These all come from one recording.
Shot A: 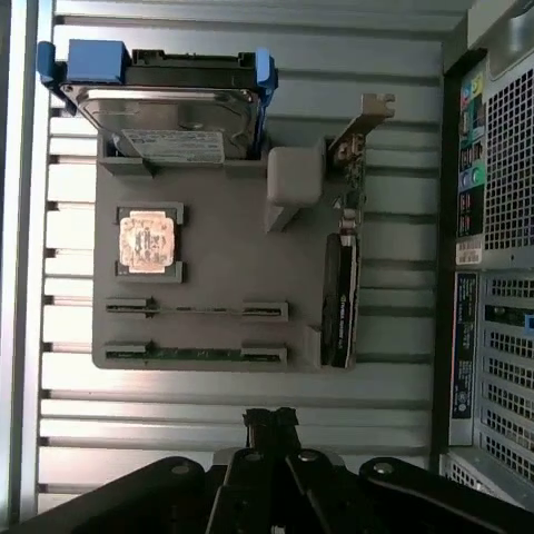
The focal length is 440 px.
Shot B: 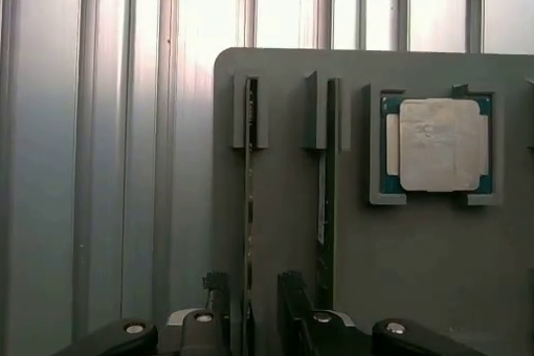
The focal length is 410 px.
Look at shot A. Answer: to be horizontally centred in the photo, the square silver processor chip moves right.
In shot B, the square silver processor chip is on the right.
